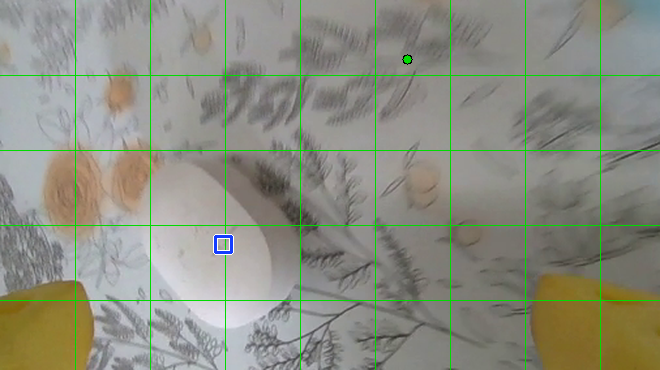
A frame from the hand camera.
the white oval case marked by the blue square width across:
6.0 centimeters
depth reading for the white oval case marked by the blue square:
15.6 centimeters
